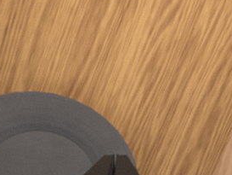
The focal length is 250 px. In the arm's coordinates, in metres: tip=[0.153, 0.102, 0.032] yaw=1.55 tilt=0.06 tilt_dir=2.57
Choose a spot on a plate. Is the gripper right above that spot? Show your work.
Plate: at (16, 156)
Spot straight below the gripper: (121, 102)
Error right in the image ≈ -0.093 m
Error up in the image ≈ -0.047 m
Image right, in the arm's axes = (cos(yaw), sin(yaw)) = (cos(1.55), sin(1.55)) = (0.021, 1.000)
Image up, in the arm's axes = (-sin(yaw), cos(yaw)) = (-1.000, 0.021)
Move = error right × image right + error up × image up = -0.093 × (0.021, 1.000) + (-0.047) × (-1.000, 0.021) = (0.045, -0.094) m
Target = tip + move = (0.153, 0.102) + (0.045, -0.094) = (0.198, 0.008) m
Length of the move = √(0.045² + (-0.094)²) = 0.104 m
Lined up (within 0.02 m)? 0.104 ≥ 0.02, so no
